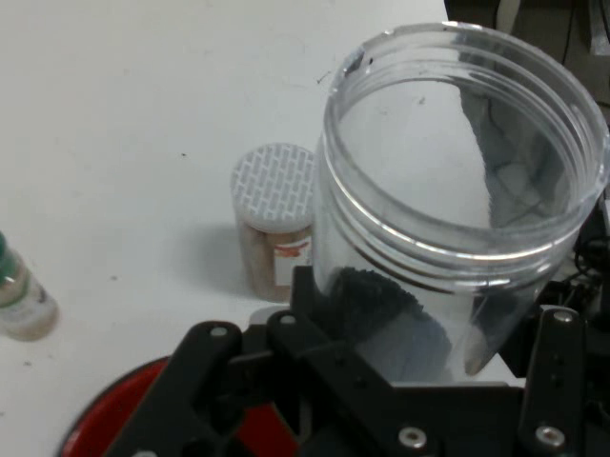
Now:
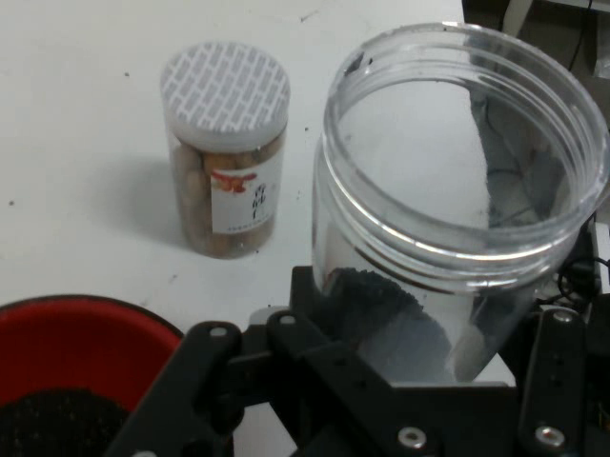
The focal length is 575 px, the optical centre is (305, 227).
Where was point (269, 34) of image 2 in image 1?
[292, 99]
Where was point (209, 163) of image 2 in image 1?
[271, 239]
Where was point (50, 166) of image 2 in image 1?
[136, 242]
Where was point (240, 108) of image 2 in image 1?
[292, 198]
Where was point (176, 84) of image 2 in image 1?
[243, 186]
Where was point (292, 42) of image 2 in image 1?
[312, 103]
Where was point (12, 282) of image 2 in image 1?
[126, 342]
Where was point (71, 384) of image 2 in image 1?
hidden
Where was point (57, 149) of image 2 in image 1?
[139, 226]
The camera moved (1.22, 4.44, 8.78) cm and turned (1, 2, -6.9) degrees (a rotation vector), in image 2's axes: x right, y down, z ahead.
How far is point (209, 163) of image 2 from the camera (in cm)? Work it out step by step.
Match in image 1: (271, 239)
Lens distortion: small
Corrected for the turn = (271, 239) rotated by (-1, -2, 6.9) degrees = (249, 244)
Disparity in y = 244 − 163 = 81 px
Pixels from centre = 244 − 227 = 17 px
Depth = (focal length × move down − pixels from centre × move ahead) ÷ disparity = (575 × 4.44 − 17 × 8.78) ÷ 81 = (2553 − 149.26) ÷ 81 = 2403.74 ÷ 81 = 29.7 cm
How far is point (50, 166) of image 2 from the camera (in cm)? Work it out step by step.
Match in image 1: (136, 242)
Lens distortion: small
Corrected for the turn = (136, 242) rotated by (-1, -2, 6.9) degrees = (113, 230)
Disparity in y = 230 − 166 = 64 px
Pixels from centre = 230 − 227 = 3 px
Depth = (focal length × move down − pixels from centre × move ahead) ÷ disparity = (575 × 4.44 − 3 × 8.78) ÷ 64 = (2553 − 26.34) ÷ 64 = 2526.66 ÷ 64 = 39.5 cm
